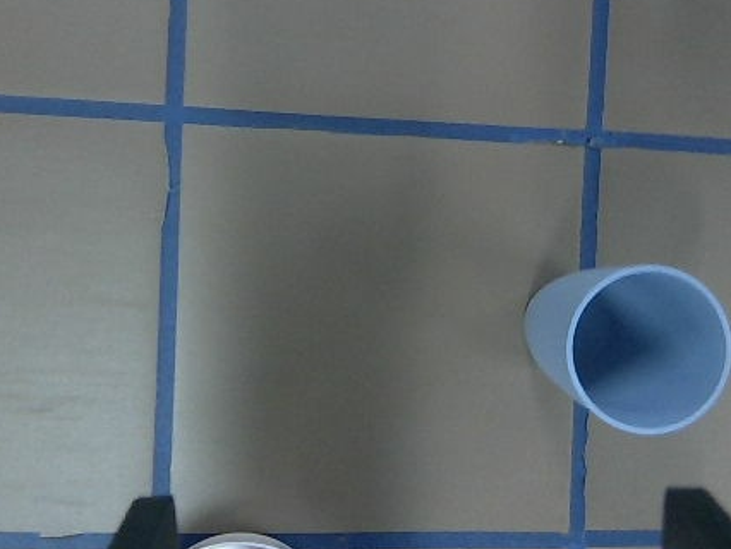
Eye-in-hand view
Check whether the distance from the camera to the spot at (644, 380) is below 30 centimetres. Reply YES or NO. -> NO
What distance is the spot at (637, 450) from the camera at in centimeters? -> 48.4
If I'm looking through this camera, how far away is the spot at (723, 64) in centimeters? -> 47.8
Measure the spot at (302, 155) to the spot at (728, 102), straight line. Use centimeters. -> 26.0
